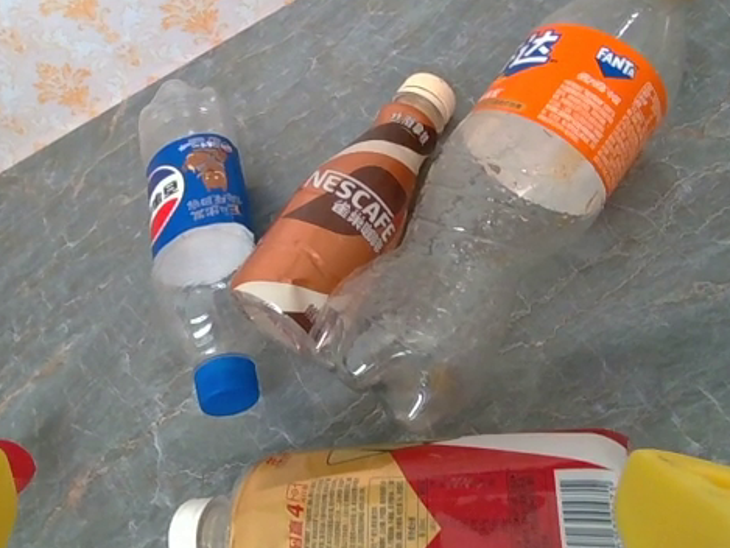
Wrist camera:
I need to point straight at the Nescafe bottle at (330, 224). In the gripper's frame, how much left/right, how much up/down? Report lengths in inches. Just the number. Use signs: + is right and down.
0.3, 1.6
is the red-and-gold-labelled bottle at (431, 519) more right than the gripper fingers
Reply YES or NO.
YES
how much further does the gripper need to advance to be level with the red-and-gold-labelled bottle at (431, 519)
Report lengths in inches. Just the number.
2.5
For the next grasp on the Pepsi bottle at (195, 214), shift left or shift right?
left
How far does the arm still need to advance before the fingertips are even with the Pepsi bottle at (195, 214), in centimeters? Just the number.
24.2
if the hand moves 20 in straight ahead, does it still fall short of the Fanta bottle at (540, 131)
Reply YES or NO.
NO
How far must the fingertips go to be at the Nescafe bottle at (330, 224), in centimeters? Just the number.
19.2
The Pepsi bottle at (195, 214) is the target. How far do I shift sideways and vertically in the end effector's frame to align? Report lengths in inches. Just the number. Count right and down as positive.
-2.6, 2.3
